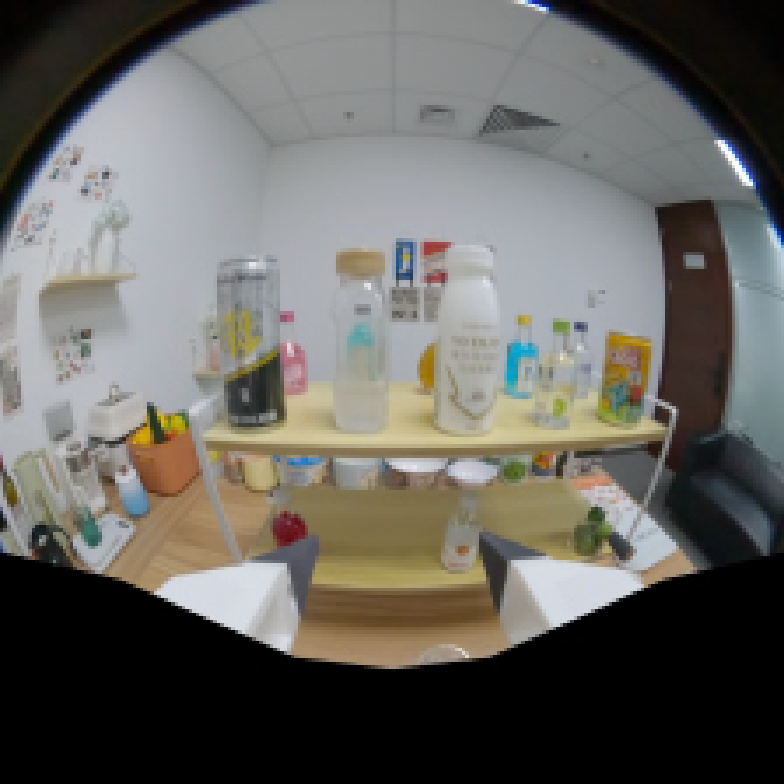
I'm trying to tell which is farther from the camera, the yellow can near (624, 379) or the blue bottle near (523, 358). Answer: the blue bottle
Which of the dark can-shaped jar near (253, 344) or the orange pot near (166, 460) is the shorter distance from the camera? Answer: the dark can-shaped jar
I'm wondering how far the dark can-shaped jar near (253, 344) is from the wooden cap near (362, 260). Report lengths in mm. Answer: 106 mm
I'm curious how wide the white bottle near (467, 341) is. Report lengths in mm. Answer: 52 mm
